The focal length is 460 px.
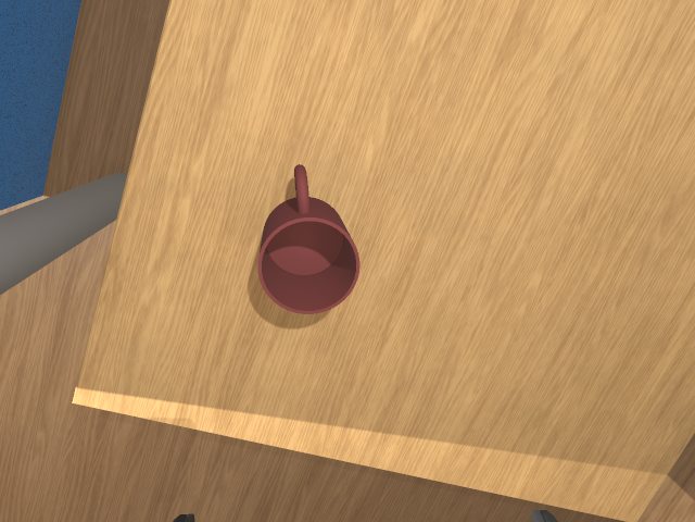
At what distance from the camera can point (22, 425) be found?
1242 millimetres

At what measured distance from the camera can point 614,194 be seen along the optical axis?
19.74 inches

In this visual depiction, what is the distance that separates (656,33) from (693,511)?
0.582 m

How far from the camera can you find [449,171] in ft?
1.541

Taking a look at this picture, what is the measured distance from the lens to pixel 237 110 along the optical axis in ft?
1.397

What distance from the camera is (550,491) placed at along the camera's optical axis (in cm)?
62.2

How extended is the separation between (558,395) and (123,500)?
4.325 feet

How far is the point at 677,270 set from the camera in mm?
542

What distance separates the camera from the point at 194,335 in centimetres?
48.8

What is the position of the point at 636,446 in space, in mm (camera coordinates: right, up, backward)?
(386, -247, -618)

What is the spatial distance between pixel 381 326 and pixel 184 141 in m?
0.276

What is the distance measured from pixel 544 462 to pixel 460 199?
1.236 ft

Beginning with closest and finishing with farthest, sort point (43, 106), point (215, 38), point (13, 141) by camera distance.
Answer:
point (215, 38) < point (13, 141) < point (43, 106)

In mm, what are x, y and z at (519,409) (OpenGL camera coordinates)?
(213, -183, -573)

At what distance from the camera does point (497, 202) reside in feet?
1.597

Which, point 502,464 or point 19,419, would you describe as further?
point 19,419
